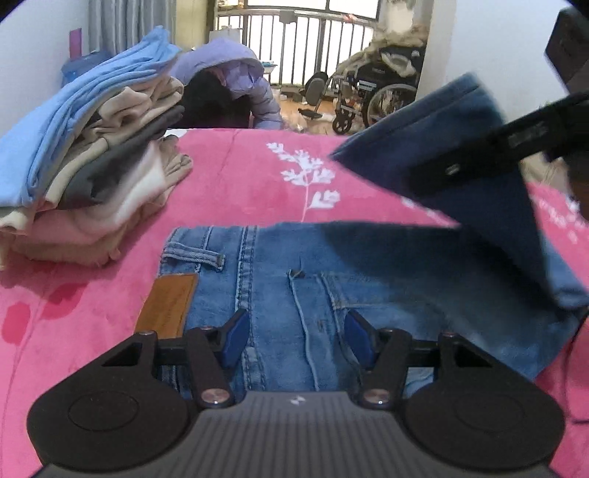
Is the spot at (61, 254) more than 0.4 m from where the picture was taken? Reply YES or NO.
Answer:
NO
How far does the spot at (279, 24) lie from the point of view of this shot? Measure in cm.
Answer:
201.5 cm
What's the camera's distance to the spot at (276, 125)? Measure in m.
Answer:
1.052 m
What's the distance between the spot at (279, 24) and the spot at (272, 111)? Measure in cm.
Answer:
195.1 cm
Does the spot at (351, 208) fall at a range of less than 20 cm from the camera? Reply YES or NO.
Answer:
NO
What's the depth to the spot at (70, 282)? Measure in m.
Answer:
0.195 m
